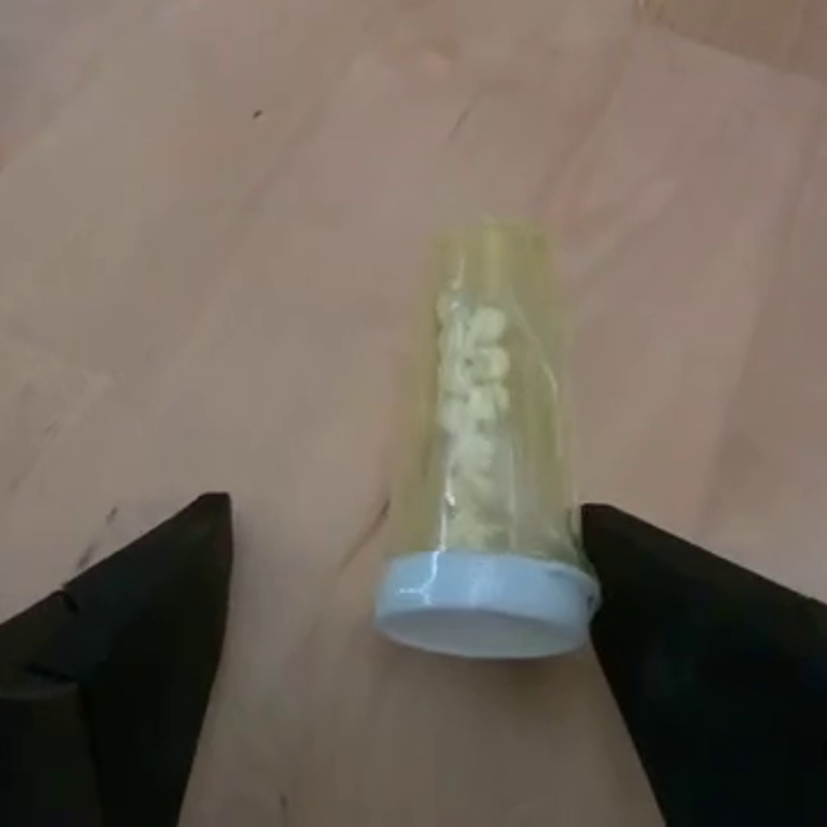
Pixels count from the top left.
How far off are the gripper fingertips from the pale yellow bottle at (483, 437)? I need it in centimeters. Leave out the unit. 2.3
